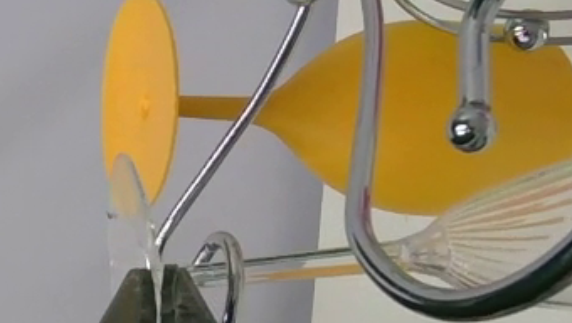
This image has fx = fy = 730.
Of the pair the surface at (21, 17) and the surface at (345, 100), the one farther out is the surface at (21, 17).
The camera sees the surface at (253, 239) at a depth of 83.0 centimetres.
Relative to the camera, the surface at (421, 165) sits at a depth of 27.4 centimetres.
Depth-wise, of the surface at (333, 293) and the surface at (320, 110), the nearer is the surface at (320, 110).
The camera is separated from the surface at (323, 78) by 26.5 centimetres.
